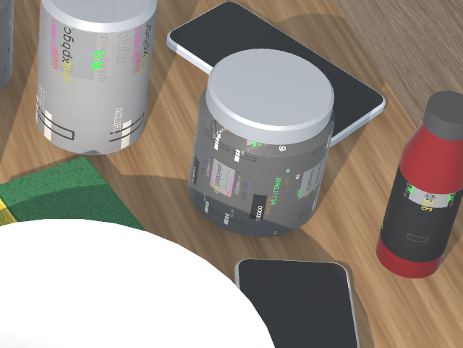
Has the bottle @ <425, 191> got more than 1 metre of space between it and the camera?
No.

Has the spot at pixel <309, 148> got more than 0.36 metres of space between it and the camera?
Yes.

Has the can @ <93, 72> got more than 2 metres of space between it and the camera?
No.

Has the jar @ <261, 143> got more than 1.2 metres of space between it and the camera?
No.

Has the spot at pixel <92, 45> got more than 0.6 metres of space between it and the camera?
Yes.

Has the spot at pixel <202, 12> got more than 0.5 metres of space between it and the camera?
Yes.

the depth at the spot at pixel <116, 127>? I need it in m. Tell me briefly.
Estimated at 0.914 metres.

